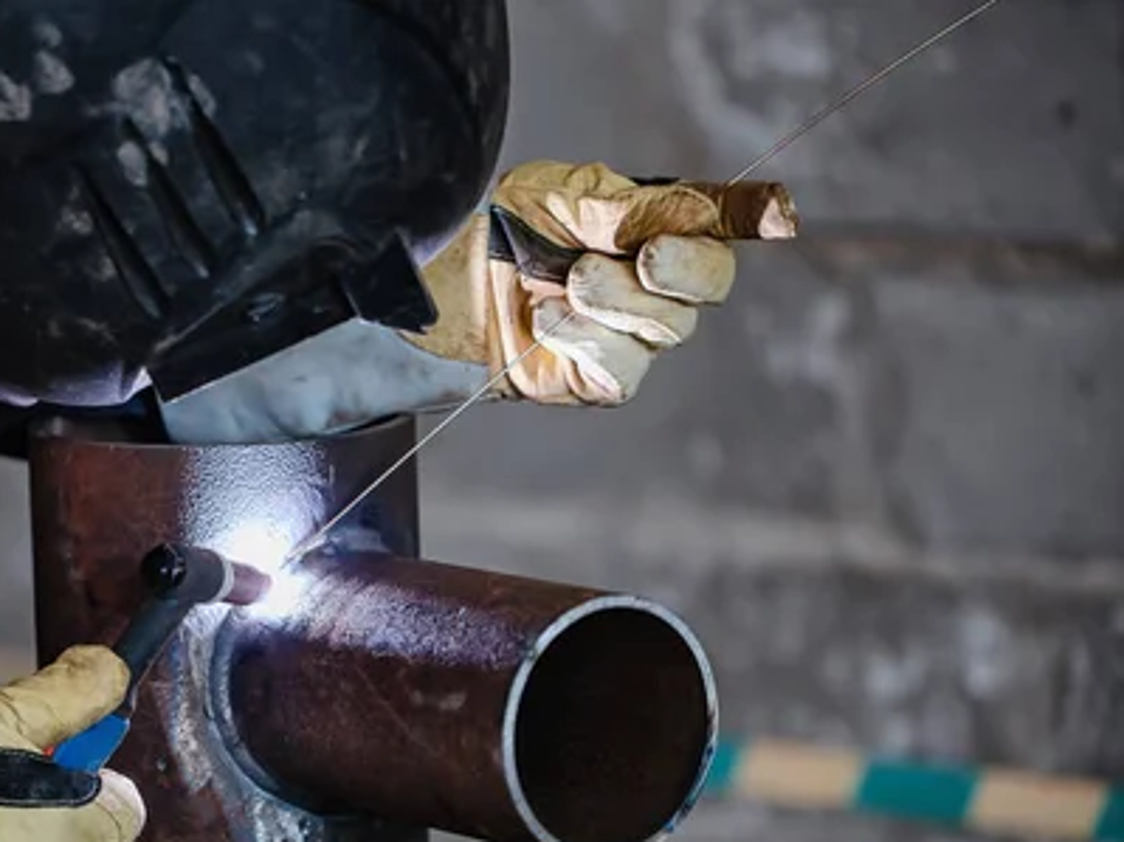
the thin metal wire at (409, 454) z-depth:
5.1 feet
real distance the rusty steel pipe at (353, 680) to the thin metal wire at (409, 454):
0.5 feet
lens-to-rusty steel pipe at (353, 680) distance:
4.7 feet
